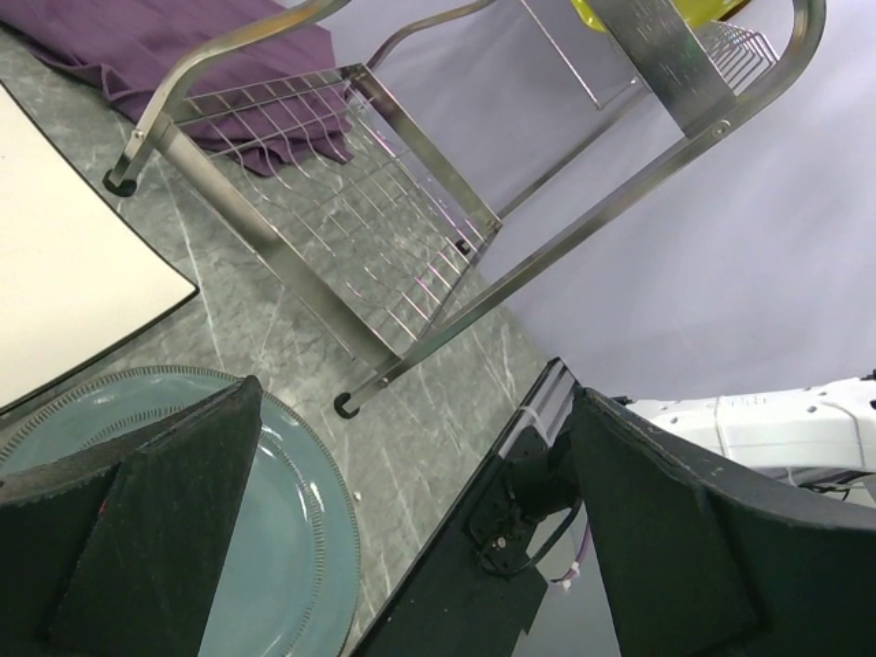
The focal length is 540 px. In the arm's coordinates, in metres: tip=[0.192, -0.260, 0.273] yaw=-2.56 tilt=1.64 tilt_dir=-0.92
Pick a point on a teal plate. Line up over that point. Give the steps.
Teal plate: pixel (284, 602)
Going straight down, the gripper lands at: (106, 612)
Error right in the picture ≈ 0.091 m
Error up in the picture ≈ 0.020 m
Picture right, in the arm's axes = (cos(yaw), sin(yaw)) = (cos(-2.56), sin(-2.56)) = (-0.836, -0.549)
Picture up, in the arm's axes = (-sin(yaw), cos(yaw)) = (0.549, -0.836)
Move = error right · picture right + error up · picture up = 0.091 · (-0.836, -0.549) + 0.020 · (0.549, -0.836) = (-0.065, -0.067) m
New position = tip + move = (0.192, -0.260) + (-0.065, -0.067) = (0.127, -0.327) m
Length of the move = √((-0.065)² + (-0.067)²) = 0.093 m
Lined up before moving (within 0.02 m)? 0.093 ≥ 0.02, so no
